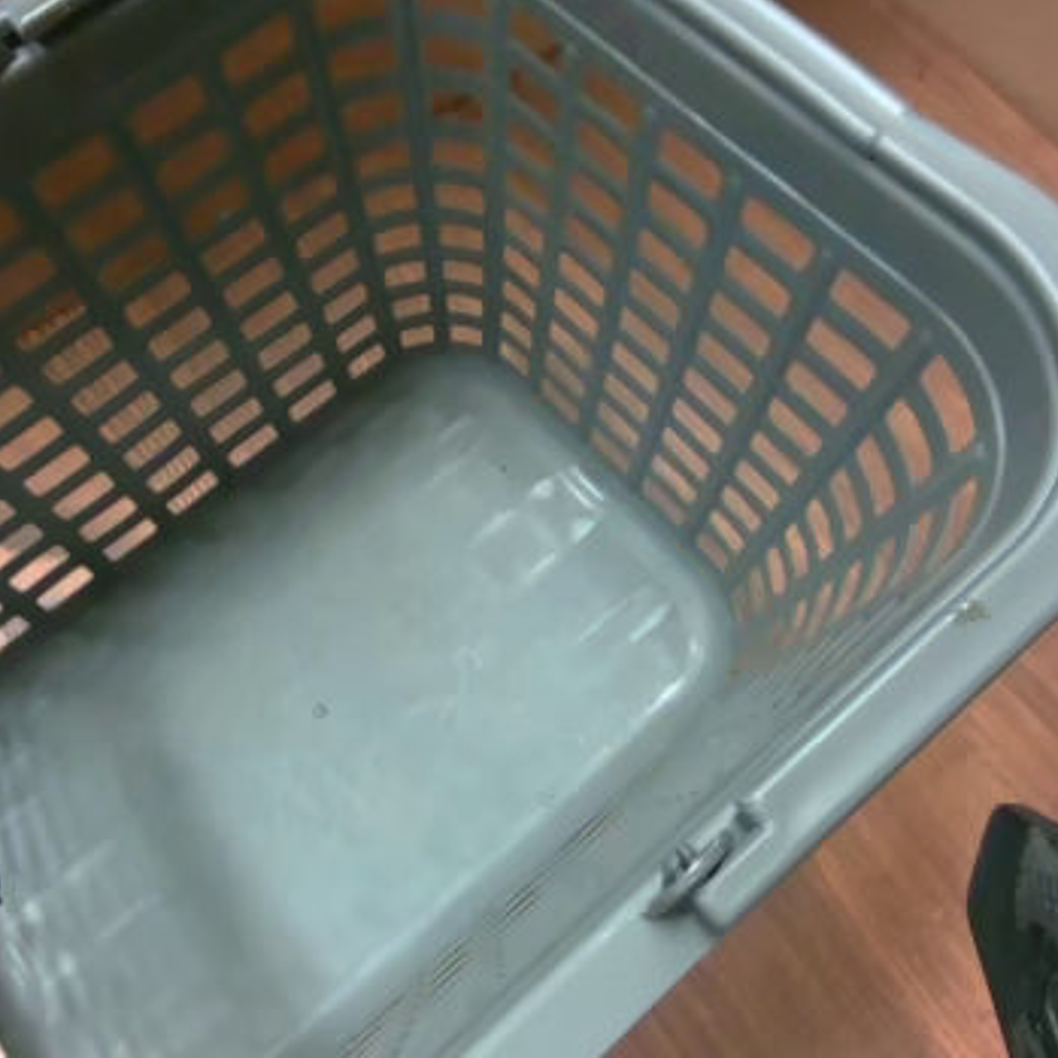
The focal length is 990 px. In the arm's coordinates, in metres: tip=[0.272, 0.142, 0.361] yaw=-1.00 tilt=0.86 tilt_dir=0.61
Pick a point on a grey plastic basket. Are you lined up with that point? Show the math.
Grey plastic basket: at (371, 447)
Spot straight below the gripper: (518, 915)
Offset right in the image ≈ -0.071 m
Offset up in the image ≈ 0.218 m
Image right, in the arm's axes = (cos(yaw), sin(yaw)) = (cos(-1.00), sin(-1.00)) = (0.540, -0.841)
Image up, in the arm's axes = (-sin(yaw), cos(yaw)) = (0.841, 0.540)
Move = offset right × image right + offset up × image up = -0.071 × (0.540, -0.841) + 0.218 × (0.841, 0.540) = (0.145, 0.177) m
New position = tip + move = (0.272, 0.142) + (0.145, 0.177) = (0.417, 0.319) m
Length of the move = √(0.145² + 0.177²) = 0.229 m
Lined up (within 0.02 m)? 0.229 ≥ 0.02, so no
